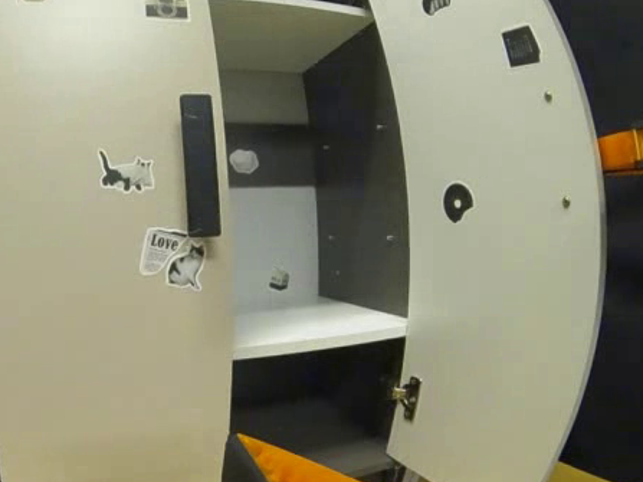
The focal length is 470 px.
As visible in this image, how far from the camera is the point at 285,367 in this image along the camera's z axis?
2.505 ft

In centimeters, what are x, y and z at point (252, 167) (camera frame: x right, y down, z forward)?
(-10.8, -13.3, 73.1)

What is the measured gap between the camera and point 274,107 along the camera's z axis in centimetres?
74.3

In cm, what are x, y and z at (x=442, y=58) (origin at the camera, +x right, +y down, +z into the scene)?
(15.0, -21.0, 45.5)

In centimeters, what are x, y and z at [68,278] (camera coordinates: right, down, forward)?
(-22.1, 3.9, 36.0)

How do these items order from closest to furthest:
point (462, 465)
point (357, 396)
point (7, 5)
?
point (7, 5) < point (462, 465) < point (357, 396)

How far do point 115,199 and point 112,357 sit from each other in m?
0.170

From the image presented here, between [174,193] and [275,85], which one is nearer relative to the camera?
[174,193]

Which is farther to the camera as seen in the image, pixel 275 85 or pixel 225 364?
pixel 275 85

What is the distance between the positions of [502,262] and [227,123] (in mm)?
487

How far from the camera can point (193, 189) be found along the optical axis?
0.381 m

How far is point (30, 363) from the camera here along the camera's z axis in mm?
346

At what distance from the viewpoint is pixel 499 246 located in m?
0.426

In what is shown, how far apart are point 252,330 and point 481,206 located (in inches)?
12.05

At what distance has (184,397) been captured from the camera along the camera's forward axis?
0.423 meters

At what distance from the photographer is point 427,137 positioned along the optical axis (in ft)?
1.665

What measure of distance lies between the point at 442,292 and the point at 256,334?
0.720ft

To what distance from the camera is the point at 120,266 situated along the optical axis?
0.382 meters

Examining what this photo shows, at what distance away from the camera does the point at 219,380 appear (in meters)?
0.439

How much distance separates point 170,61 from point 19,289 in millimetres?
291

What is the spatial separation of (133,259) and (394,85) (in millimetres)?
390

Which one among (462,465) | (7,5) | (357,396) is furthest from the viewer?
(357,396)

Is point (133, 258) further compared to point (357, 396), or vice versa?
point (357, 396)
